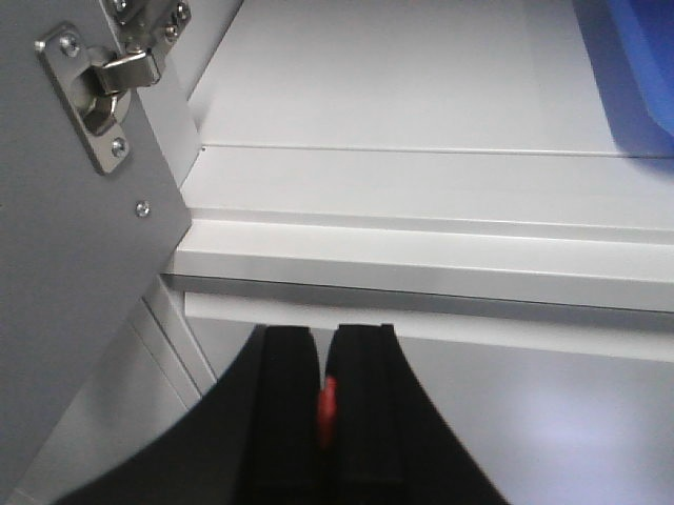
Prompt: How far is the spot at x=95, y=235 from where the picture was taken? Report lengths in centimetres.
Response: 22.4 centimetres.

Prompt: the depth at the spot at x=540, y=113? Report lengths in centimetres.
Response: 32.8 centimetres.

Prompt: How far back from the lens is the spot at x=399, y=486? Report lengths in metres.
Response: 0.071 metres.

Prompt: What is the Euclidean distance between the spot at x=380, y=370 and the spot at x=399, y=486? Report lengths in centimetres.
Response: 2.6 centimetres.

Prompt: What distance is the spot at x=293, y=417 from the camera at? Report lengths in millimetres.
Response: 84 millimetres.

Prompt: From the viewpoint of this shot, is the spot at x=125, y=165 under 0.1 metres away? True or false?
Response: False.

